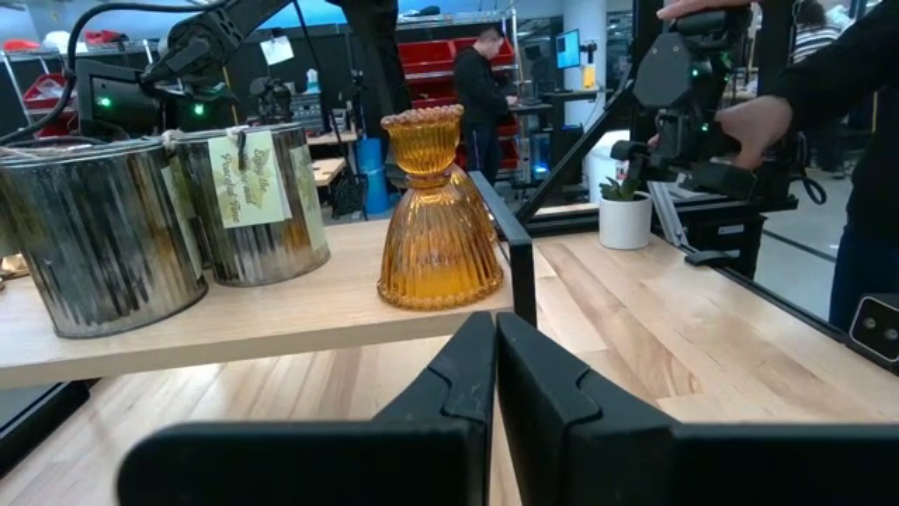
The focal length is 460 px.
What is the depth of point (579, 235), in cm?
77.5
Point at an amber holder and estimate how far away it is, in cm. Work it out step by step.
Pixel: (441, 271)
Endpoints: (421, 109), (443, 308)
Span in the image = √((443 − 421)² + (308 − 109)²) = 200 px
Real span ≈ 9.5 cm
Distance = focal length × real span ÷ span in the image = 460 × 9.5 ÷ 200 = 21.9 cm
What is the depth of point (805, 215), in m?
2.98
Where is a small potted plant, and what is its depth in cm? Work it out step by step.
Pixel: (625, 204)
Endpoints: (625, 179), (625, 249)
Span in the image = 249 − 179 = 70 px
Real span ≈ 10.8 cm
Distance = focal length × real span ÷ span in the image = 460 × 10.8 ÷ 70 = 71.0 cm
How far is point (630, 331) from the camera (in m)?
0.47
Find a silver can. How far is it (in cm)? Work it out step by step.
Pixel: (104, 239)
Endpoints: (72, 151), (131, 329)
Span in the image = √((131 − 72)² + (329 − 151)²) = 188 px
Real span ≈ 9.0 cm
Distance = focal length × real span ÷ span in the image = 460 × 9.0 ÷ 188 = 22.0 cm
